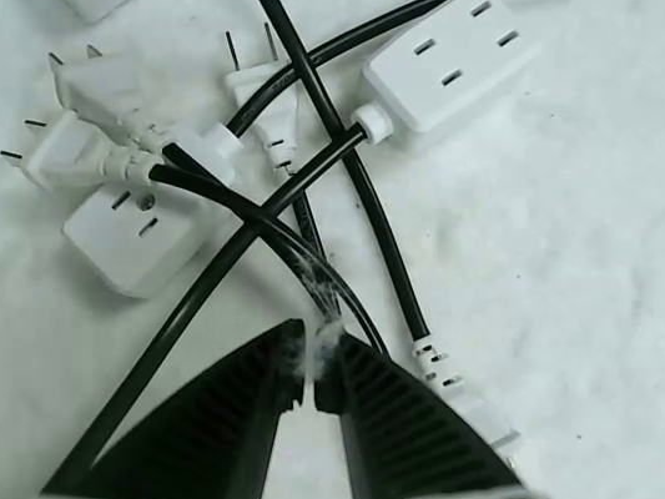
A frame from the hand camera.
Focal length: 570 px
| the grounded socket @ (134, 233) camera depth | 6.5in |
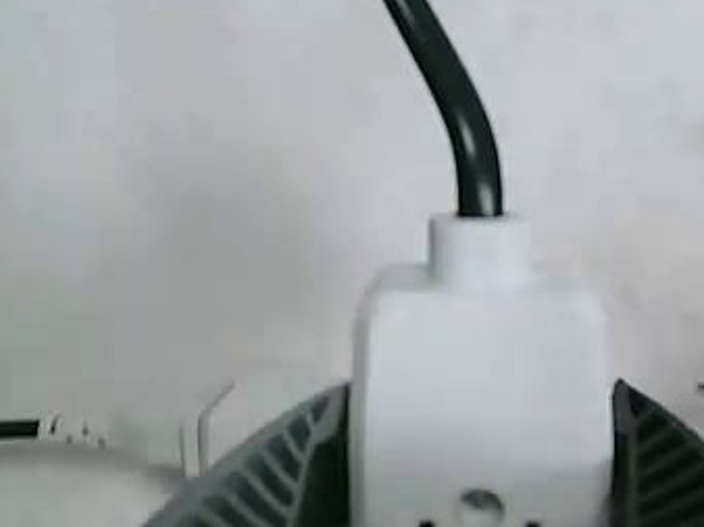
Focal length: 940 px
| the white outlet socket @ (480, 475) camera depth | 4.2in |
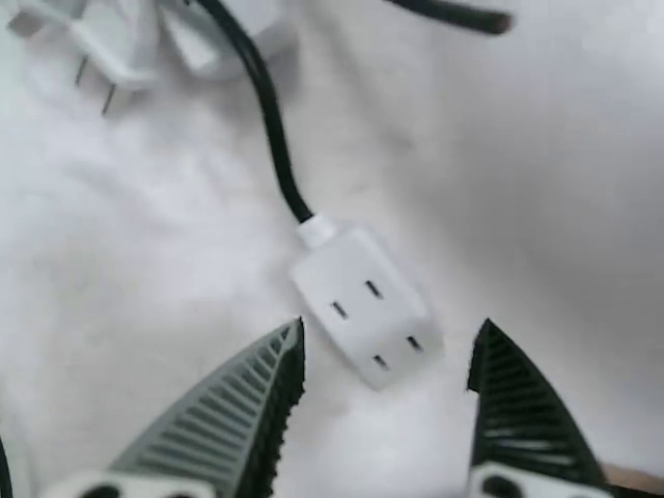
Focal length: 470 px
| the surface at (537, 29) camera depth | 4.9in |
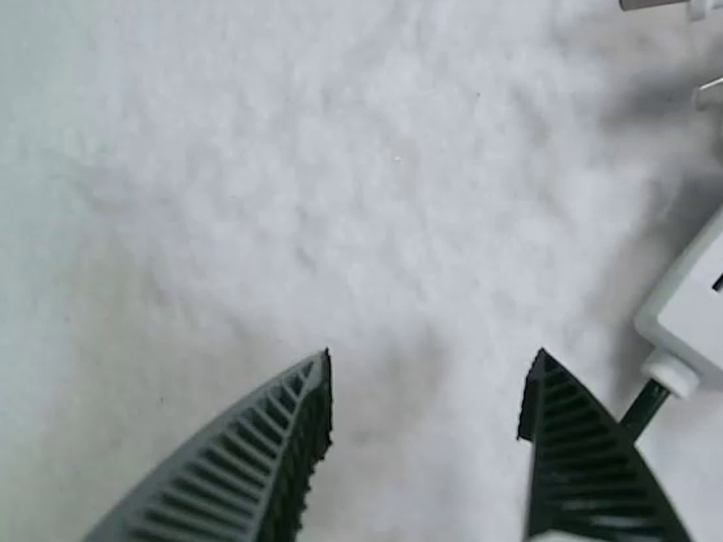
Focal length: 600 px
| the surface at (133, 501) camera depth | 3.4in |
